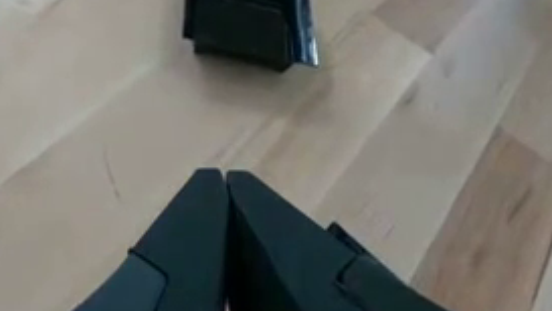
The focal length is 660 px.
> Say how far pixel x=310, y=162 is from pixel x=433, y=3. Use centimeters. Use a full sentence.
distance from pixel x=310, y=162 to pixel x=433, y=3 is roughly 15.7 cm
> If you measured from the camera, would pixel x=253, y=67 or pixel x=433, y=3 be closer? Use a full sentence.
In this photo, of pixel x=253, y=67 and pixel x=433, y=3, the one closer to the camera is pixel x=253, y=67.
> Work out how far pixel x=156, y=178 is from the camera's viewpoint. Use centimeters. Use a full sentence.
Pixel x=156, y=178 sits 24.9 cm from the camera.
> Say the depth of pixel x=366, y=35. Use centimeters. Use a full sentence.
Pixel x=366, y=35 is at a depth of 34.6 cm.
> Is it more than 10 cm from the camera to pixel x=310, y=162?
yes
> distance camera pixel x=280, y=5
Use centimeters. Use a full sentence.
Pixel x=280, y=5 lies at roughly 32.5 cm from the camera.
> How far is pixel x=528, y=283 from me, looking through this camera (centimeters)? Use a full sentence.
The distance from the camera to pixel x=528, y=283 comes out to 28.6 cm.
